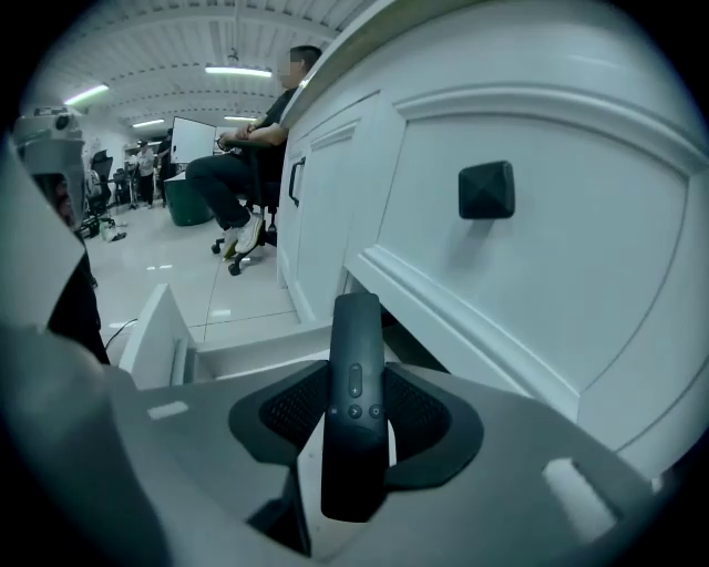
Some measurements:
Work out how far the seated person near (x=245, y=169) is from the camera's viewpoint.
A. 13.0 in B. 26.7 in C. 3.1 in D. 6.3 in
B.
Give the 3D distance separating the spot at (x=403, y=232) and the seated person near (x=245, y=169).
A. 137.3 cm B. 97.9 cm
B.
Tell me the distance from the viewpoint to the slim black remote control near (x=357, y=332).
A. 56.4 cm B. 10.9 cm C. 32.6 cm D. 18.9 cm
B.
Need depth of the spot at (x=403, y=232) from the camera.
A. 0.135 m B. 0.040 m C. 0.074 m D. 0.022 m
A.
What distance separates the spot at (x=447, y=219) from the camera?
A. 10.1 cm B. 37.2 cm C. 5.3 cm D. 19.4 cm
A.
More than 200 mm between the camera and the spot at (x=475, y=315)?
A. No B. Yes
A.
